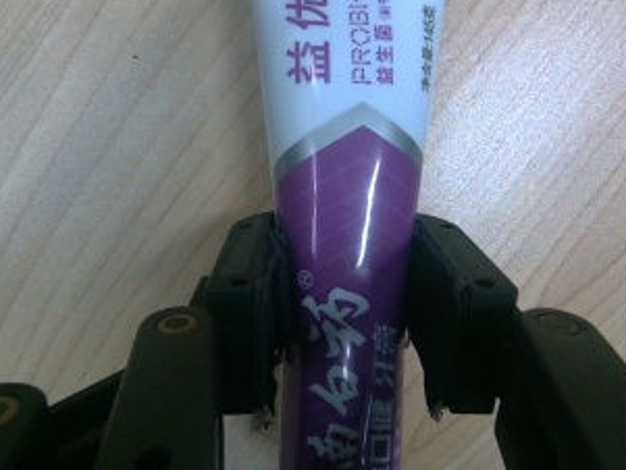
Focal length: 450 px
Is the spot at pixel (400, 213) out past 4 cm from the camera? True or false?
True
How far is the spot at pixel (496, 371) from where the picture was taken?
7.3 cm
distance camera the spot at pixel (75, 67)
10.1 cm
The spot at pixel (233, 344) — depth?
7.2 cm
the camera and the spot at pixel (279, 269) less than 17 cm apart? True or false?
True
